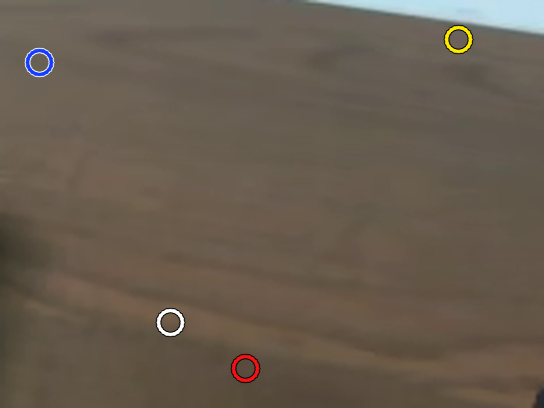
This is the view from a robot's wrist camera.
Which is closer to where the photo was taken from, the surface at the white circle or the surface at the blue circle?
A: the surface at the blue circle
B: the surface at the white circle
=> B
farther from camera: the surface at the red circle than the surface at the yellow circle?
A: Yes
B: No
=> B
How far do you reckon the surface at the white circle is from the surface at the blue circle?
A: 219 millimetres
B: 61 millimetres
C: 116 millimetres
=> A
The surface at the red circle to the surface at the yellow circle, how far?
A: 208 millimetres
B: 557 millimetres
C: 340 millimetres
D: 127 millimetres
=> C
